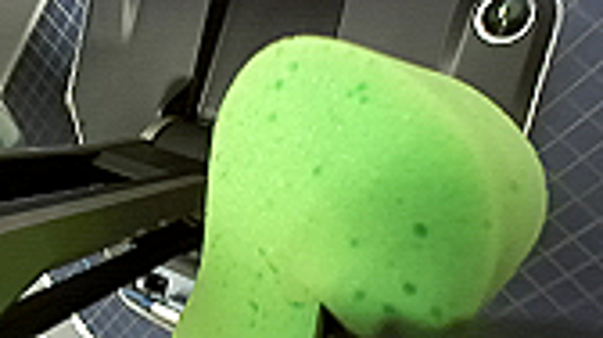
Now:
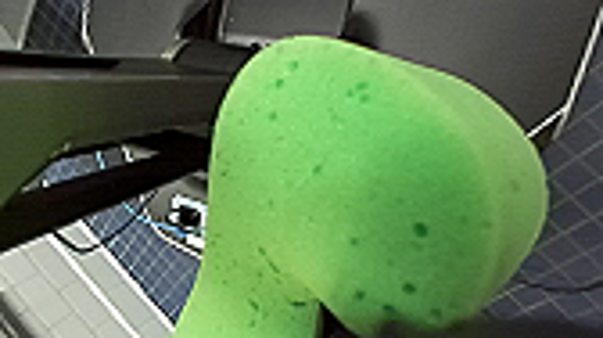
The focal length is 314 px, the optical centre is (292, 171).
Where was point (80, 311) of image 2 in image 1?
out of view
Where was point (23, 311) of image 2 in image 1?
out of view
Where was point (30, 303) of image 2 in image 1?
out of view
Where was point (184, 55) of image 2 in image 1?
[164, 140]
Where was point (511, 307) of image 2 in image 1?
out of view
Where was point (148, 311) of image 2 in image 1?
out of view
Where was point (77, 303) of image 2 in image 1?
out of view
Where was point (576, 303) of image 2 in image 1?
out of view
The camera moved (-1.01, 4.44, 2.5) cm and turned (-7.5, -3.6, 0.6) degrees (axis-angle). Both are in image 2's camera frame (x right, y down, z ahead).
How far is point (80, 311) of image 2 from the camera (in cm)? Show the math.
Match in image 1: out of view, so can't triangulate
Estimated depth ≈ 81.4 cm
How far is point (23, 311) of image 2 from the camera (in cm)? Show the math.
Match in image 1: out of view, so can't triangulate
Estimated depth ≈ 74.6 cm
